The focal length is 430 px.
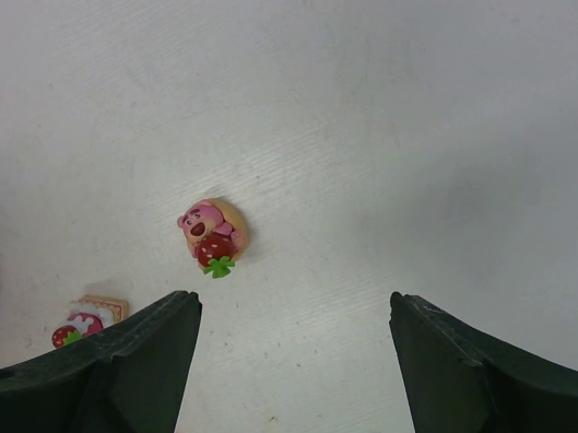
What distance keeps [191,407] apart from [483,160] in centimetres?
35.6

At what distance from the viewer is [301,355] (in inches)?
15.69

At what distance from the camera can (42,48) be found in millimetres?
404

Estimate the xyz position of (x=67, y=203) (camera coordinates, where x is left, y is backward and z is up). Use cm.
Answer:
(21.5, -41.8, 1.2)

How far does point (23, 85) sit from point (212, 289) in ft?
0.87

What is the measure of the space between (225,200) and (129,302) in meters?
0.14

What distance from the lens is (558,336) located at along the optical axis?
36.1 cm

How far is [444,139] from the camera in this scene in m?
0.36

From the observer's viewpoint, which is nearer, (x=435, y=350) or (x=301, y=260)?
(x=435, y=350)

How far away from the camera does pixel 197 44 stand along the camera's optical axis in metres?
0.38

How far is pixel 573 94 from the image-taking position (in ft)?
1.11

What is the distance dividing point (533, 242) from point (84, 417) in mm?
373

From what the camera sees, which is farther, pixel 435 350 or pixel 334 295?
pixel 334 295

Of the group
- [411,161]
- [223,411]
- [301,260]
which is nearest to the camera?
[411,161]

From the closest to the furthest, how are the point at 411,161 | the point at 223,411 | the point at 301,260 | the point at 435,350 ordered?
the point at 435,350, the point at 411,161, the point at 301,260, the point at 223,411

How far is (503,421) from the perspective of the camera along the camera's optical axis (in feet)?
0.23

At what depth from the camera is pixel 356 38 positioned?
14.19 inches

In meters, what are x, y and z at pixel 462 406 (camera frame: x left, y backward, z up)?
(-0.035, -0.085, -0.038)

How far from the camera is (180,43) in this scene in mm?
384

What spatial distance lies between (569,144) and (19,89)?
0.49 meters

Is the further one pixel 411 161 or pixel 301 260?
pixel 301 260

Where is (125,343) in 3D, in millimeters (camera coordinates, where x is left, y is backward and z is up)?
(35, -91, -27)

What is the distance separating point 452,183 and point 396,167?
1.94 inches
